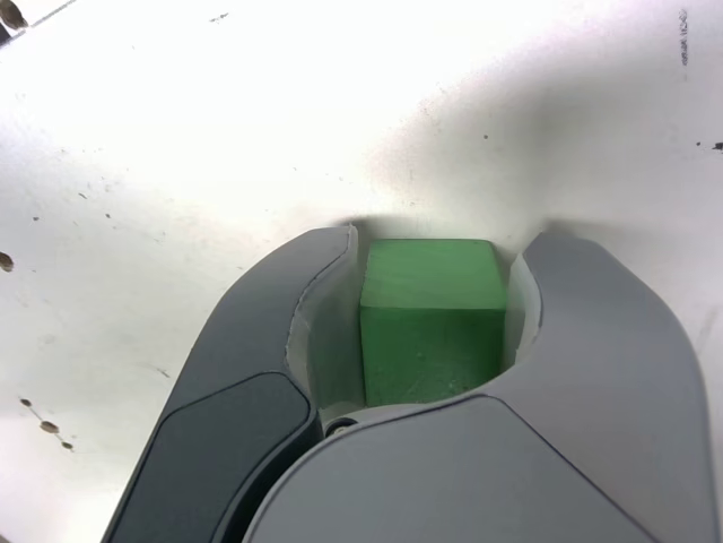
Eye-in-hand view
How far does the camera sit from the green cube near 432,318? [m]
0.115
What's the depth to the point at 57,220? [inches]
6.9
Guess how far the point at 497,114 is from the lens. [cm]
12.6
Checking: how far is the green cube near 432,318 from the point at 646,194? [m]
0.077
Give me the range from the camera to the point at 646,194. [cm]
13.1
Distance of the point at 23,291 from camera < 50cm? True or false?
True
